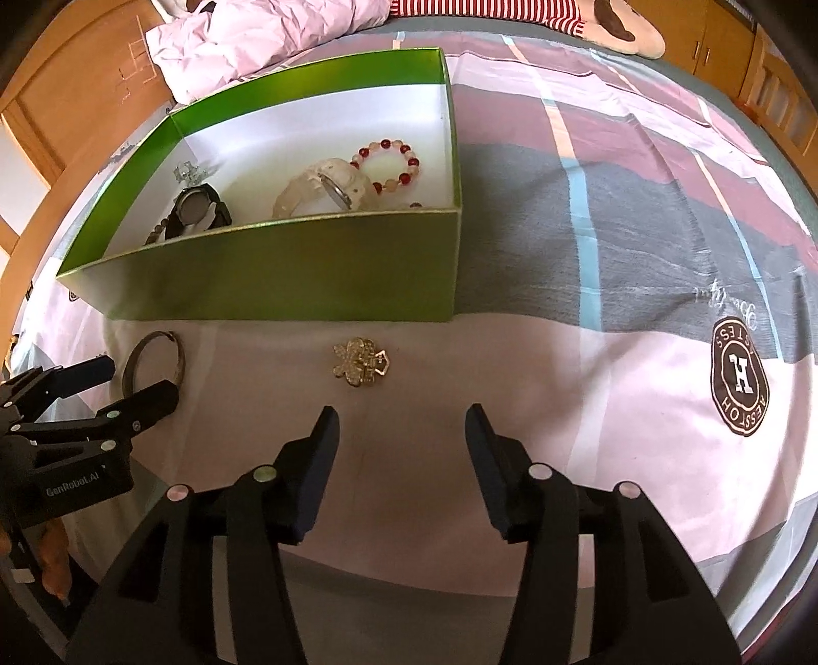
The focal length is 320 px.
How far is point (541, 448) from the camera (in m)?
0.12
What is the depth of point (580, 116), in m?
0.23
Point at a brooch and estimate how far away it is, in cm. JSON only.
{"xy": [362, 363], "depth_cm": 14.2}
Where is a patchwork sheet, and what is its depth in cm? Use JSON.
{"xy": [632, 329], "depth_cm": 13.7}
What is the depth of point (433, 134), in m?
0.22
